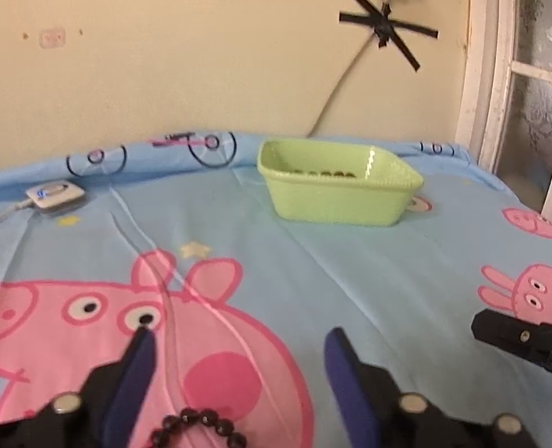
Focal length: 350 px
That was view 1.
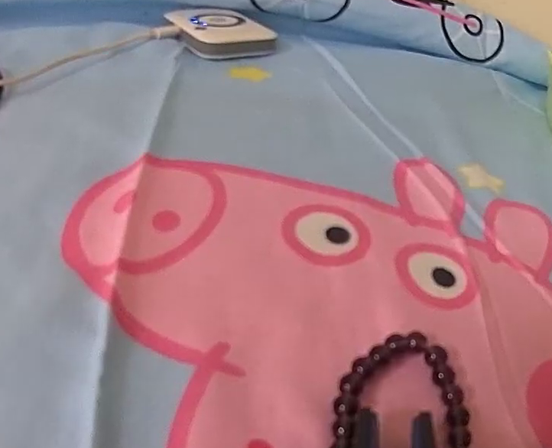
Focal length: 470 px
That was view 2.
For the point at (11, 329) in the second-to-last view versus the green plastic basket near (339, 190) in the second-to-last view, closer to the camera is the point at (11, 329) in the second-to-last view.
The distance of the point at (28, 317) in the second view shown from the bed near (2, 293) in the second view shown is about sixteen millimetres.
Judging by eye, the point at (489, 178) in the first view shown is five hundred seventy millimetres from the camera.
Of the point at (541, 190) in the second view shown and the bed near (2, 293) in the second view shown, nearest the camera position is the bed near (2, 293) in the second view shown.
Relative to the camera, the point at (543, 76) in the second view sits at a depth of three hundred ninety-six millimetres.
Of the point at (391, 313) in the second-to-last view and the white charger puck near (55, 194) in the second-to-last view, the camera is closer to the point at (391, 313) in the second-to-last view.
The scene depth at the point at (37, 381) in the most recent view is one hundred twenty millimetres.
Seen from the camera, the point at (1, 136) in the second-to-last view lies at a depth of three hundred fifty-six millimetres.
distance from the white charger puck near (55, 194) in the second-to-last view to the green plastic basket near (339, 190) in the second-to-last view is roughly three hundred twenty-three millimetres
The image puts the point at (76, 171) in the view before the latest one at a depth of three hundred ninety-three millimetres.
